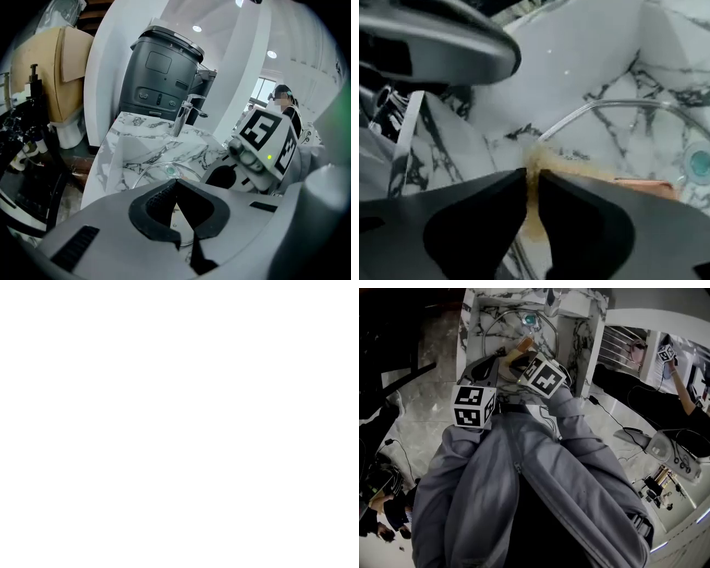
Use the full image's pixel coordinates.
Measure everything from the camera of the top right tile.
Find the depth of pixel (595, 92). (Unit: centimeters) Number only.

27.8

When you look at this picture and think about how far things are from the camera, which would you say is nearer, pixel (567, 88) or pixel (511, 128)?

pixel (567, 88)

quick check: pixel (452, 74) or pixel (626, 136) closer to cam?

pixel (452, 74)

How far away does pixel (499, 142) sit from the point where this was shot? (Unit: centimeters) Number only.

30.7

